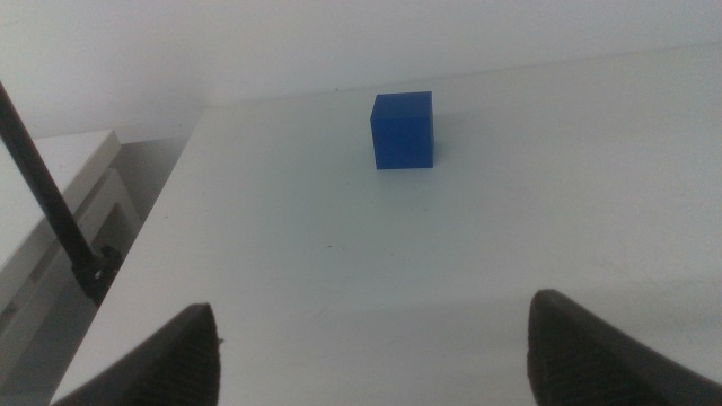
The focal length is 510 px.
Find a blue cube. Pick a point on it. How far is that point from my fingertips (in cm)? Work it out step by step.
Where the fingertips would meet: pixel (377, 336), depth: about 11.9 cm
Blue cube: pixel (403, 131), depth: about 40.8 cm
Ahead = object depth - fingertip depth = 40.8 - 11.9 = 28.9 cm
Right of the fingertips: about 3.1 cm
Down from the fingertips: about -8.9 cm
Total distance = sqrt(ahead^2 + right^2 + down^2) = sqrt(28.9^2 + 3.1^2 + (-8.9)^2) = 30.4 cm
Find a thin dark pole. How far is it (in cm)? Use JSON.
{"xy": [51, 197], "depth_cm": 41.3}
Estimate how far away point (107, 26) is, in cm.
56.4
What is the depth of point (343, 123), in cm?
53.2
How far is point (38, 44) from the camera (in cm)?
57.5
